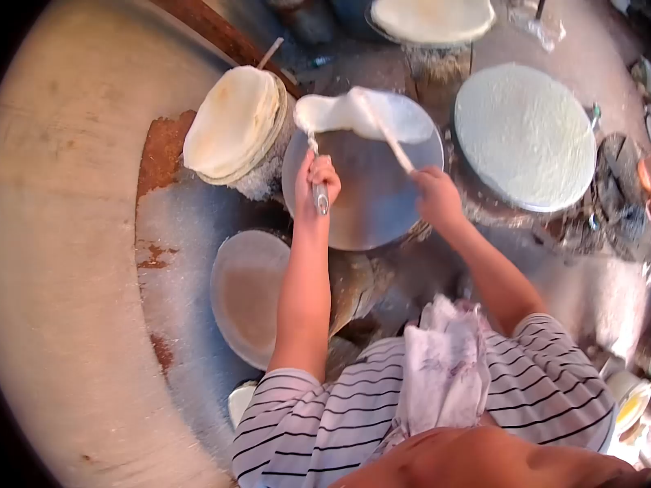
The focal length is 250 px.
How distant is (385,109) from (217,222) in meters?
0.854

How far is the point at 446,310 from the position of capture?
314 mm

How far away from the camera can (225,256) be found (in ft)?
2.146

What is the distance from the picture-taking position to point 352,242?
536mm

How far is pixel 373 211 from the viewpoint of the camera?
0.511 meters

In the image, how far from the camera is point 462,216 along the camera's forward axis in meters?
0.361

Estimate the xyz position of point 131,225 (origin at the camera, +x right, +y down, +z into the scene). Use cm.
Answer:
(-69.6, -5.7, 68.9)

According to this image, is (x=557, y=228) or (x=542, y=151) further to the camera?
(x=557, y=228)

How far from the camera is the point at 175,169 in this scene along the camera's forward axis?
83.1cm

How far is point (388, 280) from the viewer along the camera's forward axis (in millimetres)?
981

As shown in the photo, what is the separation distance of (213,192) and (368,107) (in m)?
0.786

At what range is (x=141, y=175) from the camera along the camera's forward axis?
700 mm

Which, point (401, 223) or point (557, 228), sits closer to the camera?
point (401, 223)

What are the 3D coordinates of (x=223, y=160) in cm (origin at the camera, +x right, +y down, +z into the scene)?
(-28.9, -22.9, 63.0)

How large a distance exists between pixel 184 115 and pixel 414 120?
0.827 m

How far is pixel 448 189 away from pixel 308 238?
246mm

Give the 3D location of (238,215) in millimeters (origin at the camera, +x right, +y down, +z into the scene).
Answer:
(-417, -132, 1143)

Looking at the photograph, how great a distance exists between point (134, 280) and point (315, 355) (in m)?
0.755

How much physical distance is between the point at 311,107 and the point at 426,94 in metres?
0.525

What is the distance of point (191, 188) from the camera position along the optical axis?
908 mm
